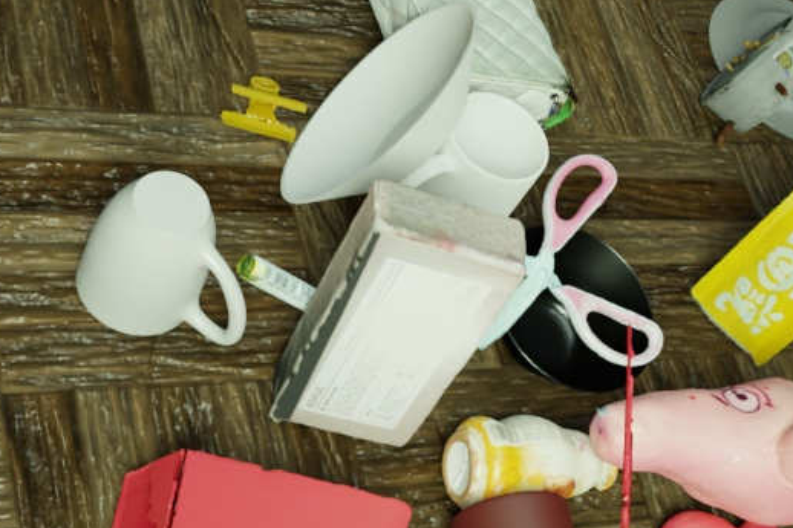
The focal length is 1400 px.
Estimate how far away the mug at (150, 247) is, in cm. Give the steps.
Opposite edges: (158, 170), (158, 335)
Actual size ≈ 9.6 cm
Size in the image = 335 − 170 = 165 px
Distance from the camera = focal length × actual size ÷ size in the image = 1400 × 9.6 ÷ 165 = 81.5 cm
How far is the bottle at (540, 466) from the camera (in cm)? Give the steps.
Opposite edges: (443, 484), (616, 466)
Actual size ≈ 10.9 cm
Size in the image = √((616 − 443)² + (484 − 466)²) = 174 px
Distance from the camera = focal length × actual size ÷ size in the image = 1400 × 10.9 ÷ 174 = 87.7 cm
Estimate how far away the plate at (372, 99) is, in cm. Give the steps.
Opposite edges: (283, 199), (471, 12)
Actual size ≈ 17.3 cm
Size in the image = √((471 − 283)² + (199 − 12)²) = 265 px
Distance from the camera = focal length × actual size ÷ size in the image = 1400 × 17.3 ÷ 265 = 91.4 cm
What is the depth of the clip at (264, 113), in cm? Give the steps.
Opposite edges: (231, 86), (306, 113)
Actual size ≈ 5.4 cm
Size in the image = √((306 − 231)² + (113 − 86)²) = 80 px
Distance from the camera = focal length × actual size ÷ size in the image = 1400 × 5.4 ÷ 80 = 94.5 cm
